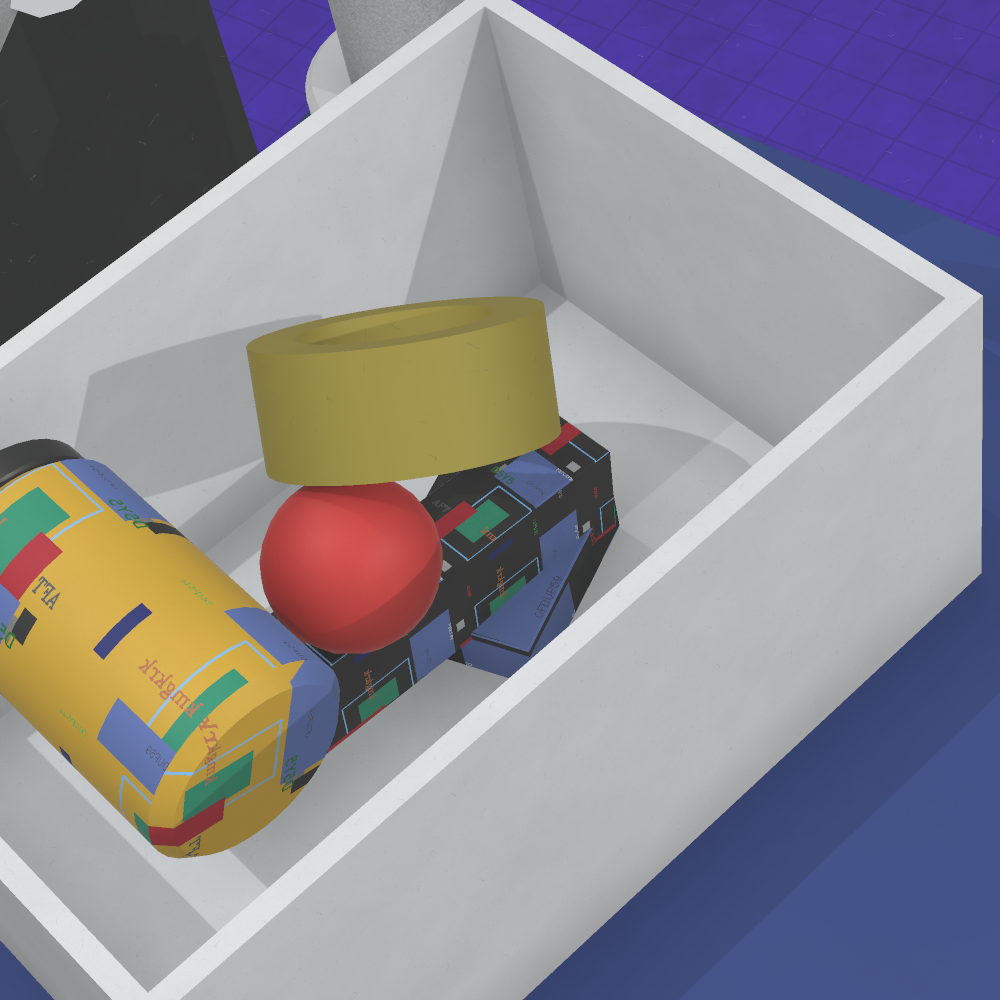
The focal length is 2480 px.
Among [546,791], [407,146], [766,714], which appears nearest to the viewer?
[546,791]

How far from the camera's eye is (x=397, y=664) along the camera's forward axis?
3.140ft

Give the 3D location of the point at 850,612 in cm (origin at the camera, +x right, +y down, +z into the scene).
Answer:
(13.2, 4.2, 93.2)

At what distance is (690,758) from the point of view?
35.63 inches

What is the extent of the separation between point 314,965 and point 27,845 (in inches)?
9.13

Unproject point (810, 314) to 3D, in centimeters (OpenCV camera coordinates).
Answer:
(11.9, -7.1, 95.0)

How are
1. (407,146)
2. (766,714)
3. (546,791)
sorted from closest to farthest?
(546,791) → (766,714) → (407,146)

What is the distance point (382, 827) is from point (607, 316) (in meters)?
0.376

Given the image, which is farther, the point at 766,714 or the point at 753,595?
the point at 766,714

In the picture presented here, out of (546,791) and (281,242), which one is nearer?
(546,791)

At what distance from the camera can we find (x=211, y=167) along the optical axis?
146.5cm

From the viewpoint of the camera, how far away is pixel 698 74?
7.134 ft

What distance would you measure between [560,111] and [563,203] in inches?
2.42

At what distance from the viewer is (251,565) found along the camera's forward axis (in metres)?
1.054

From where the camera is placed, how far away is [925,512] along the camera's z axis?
0.930 meters

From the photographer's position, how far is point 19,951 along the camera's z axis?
92.5 cm

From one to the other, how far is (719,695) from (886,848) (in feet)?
0.322

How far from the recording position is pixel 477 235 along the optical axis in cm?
107.3

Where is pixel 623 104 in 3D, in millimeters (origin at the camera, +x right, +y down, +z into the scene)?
(48, -153, 957)

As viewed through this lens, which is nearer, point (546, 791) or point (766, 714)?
point (546, 791)

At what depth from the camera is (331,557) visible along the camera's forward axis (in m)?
0.879

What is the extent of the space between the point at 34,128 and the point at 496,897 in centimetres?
62.7

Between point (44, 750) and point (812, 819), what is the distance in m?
0.314
